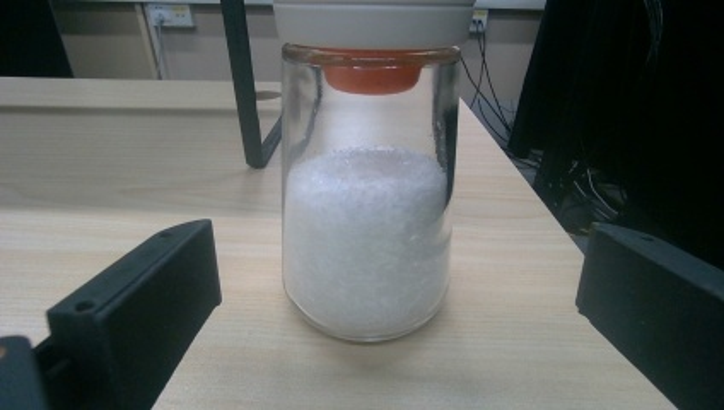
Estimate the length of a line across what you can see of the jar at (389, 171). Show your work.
True size ≈ 5.7 cm
Opposite edges: (282, 171), (453, 171)
Size in the image = 453 − 282 = 171 px
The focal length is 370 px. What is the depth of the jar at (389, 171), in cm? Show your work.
Depth = focal length × true size ÷ size in the image = 370 × 5.7 ÷ 171 = 12.3 cm
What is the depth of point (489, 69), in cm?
148.2
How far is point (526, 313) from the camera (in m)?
0.157
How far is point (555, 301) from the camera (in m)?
0.163
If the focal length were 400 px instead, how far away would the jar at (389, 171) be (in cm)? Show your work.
Depth = focal length × true size ÷ size in the image = 400 × 5.7 ÷ 171 = 13.3 cm
